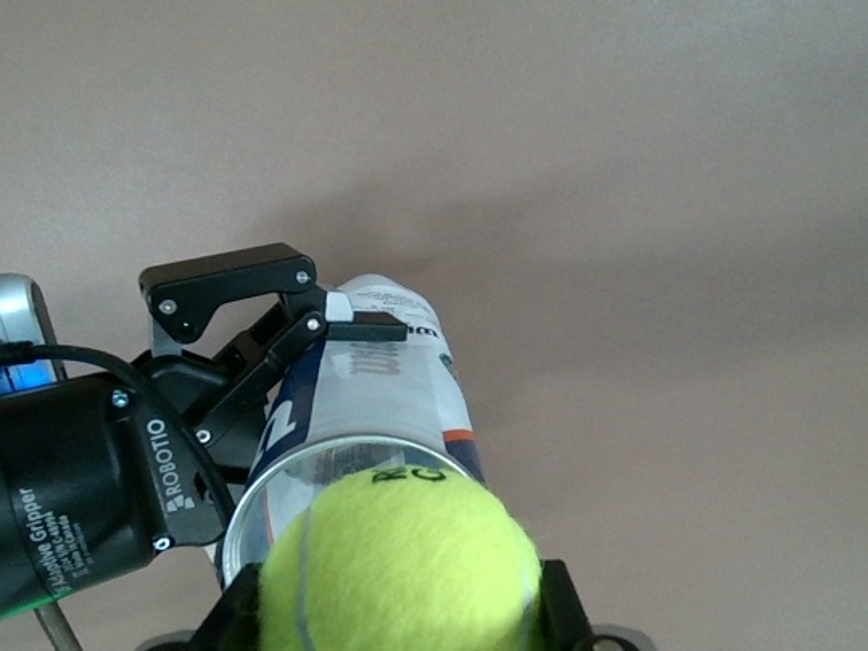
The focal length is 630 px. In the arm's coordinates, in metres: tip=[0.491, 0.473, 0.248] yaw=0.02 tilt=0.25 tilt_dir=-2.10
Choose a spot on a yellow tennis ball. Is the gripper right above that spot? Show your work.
Yellow tennis ball: pixel (401, 598)
Where the gripper would land: (476, 325)
Offset right in the image ≈ 0.007 m, ignoring height (the point only appears left of the landing spot because of the viewpoint)
Offset up in the image ≈ 0.026 m, ignoring height (the point only appears below the landing spot because of the viewpoint)
Image right, in the arm's axes = (cos(yaw), sin(yaw)) = (cos(0.02), sin(0.02)) = (1.000, 0.020)
Image up, in the arm's axes = (-sin(yaw), cos(yaw)) = (-0.020, 1.000)
Move = offset right · image right + offset up · image up = 0.007 · (1.000, 0.020) + 0.026 · (-0.020, 1.000) = (0.006, 0.026) m
Target = tip + move = (0.491, 0.473) + (0.006, 0.026) = (0.497, 0.499) m
Distance to move = √(0.006² + 0.026²) = 0.027 m
Lined up (within 0.02 m)? 0.027 ≥ 0.02, so no
